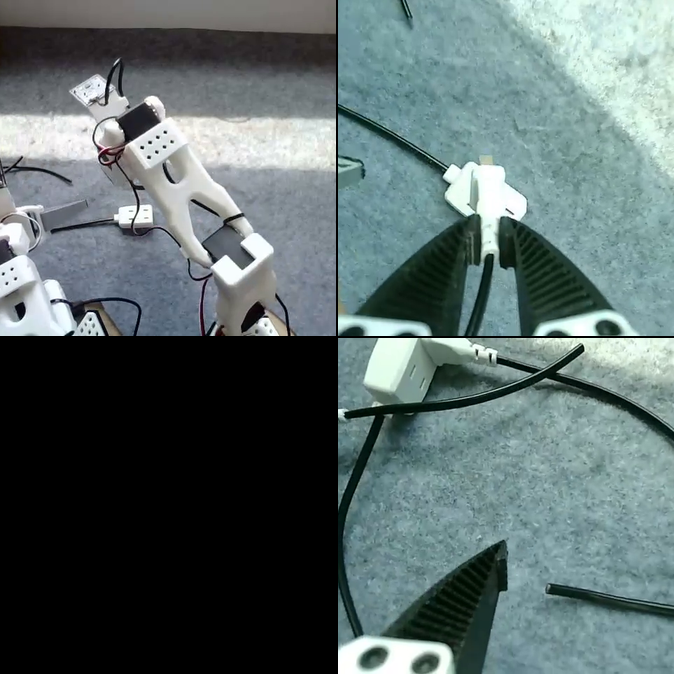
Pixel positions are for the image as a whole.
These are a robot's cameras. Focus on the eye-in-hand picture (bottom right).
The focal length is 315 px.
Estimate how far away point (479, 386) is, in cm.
17.9
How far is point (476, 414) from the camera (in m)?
0.177
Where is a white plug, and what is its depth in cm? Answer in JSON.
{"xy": [458, 348], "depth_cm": 16.4}
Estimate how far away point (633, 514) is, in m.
0.157
